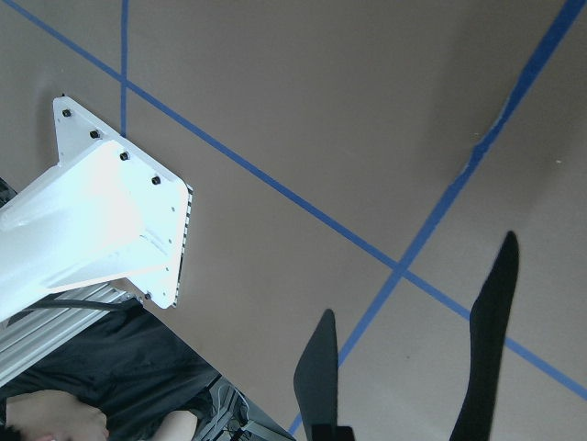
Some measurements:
distance from camera to point (166, 34) - 44.6 cm
deeper object, point (249, 320) vs point (535, 302) - Point (249, 320)
point (249, 320) distance from point (166, 34) - 37.1 cm
